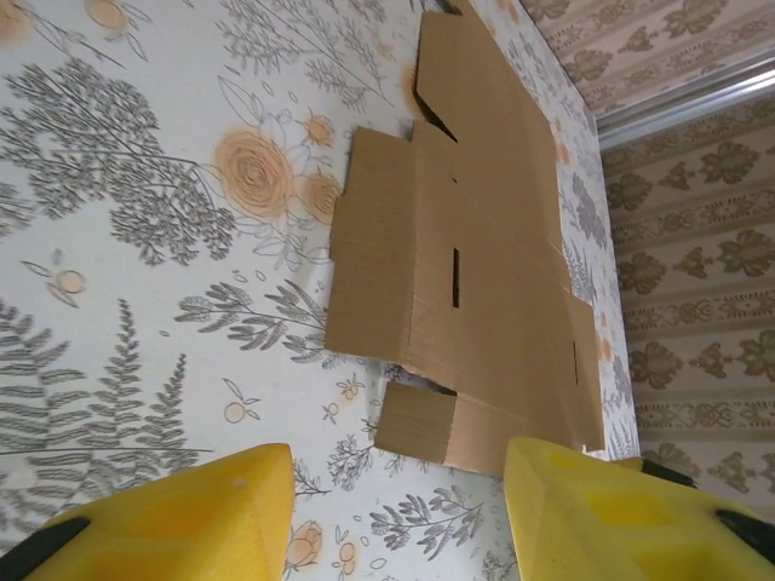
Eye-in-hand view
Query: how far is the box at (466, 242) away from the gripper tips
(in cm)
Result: It's 22.5cm.
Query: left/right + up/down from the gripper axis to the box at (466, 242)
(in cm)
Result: The gripper should go 4.6cm right and 3.3cm down.
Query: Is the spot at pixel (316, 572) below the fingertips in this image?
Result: Yes.
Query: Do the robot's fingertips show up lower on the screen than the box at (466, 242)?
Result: Yes.
